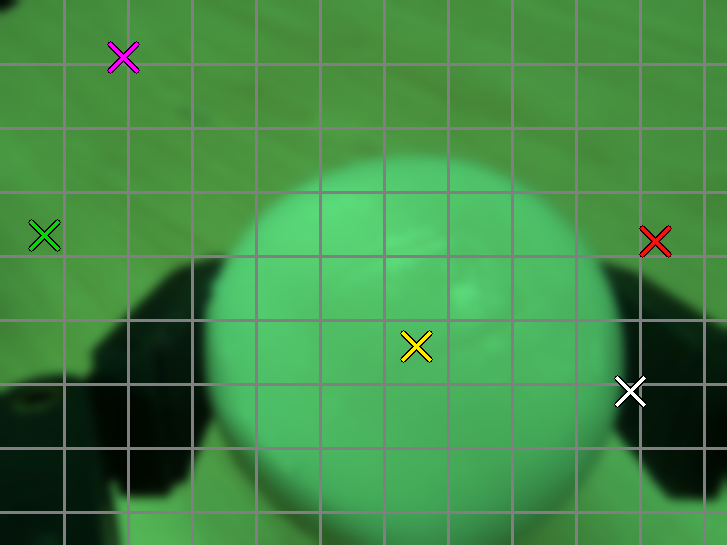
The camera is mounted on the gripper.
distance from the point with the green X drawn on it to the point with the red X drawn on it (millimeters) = 298
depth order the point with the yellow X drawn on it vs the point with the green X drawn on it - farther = point with the green X drawn on it
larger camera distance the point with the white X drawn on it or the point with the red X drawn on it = point with the red X drawn on it
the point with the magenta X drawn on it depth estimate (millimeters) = 329
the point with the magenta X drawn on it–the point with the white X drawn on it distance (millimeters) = 362
